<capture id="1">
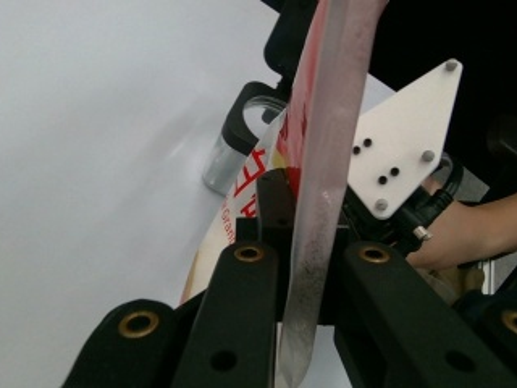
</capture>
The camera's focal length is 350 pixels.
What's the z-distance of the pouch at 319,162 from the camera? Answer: 7 centimetres.
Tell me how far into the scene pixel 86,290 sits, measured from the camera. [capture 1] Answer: 25 centimetres.
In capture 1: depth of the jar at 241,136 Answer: 26 centimetres.
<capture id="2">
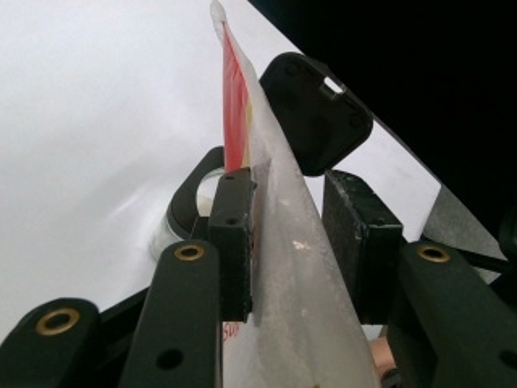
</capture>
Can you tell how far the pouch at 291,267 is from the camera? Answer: 8 centimetres.
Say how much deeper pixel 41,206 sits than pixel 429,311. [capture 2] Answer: 19 centimetres.
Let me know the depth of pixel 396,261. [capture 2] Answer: 8 centimetres.
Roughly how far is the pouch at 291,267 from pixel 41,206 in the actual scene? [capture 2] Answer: 24 centimetres.
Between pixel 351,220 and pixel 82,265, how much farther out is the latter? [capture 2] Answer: 16 centimetres.
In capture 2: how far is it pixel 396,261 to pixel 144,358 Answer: 6 centimetres.
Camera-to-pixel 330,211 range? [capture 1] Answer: 7 centimetres.
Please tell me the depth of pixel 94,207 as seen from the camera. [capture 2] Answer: 27 centimetres.
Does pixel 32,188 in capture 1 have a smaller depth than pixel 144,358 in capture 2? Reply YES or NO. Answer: NO.
